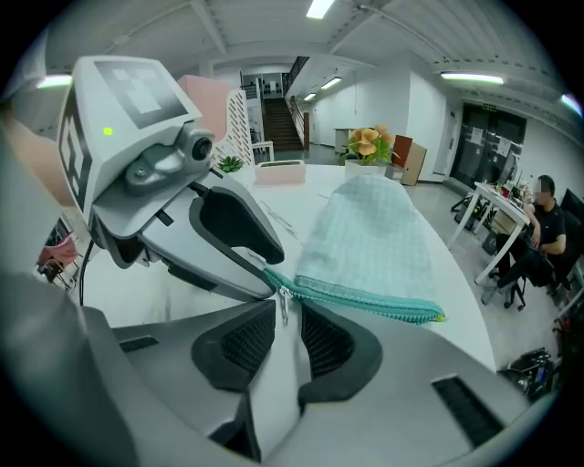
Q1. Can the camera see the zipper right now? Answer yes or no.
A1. Yes

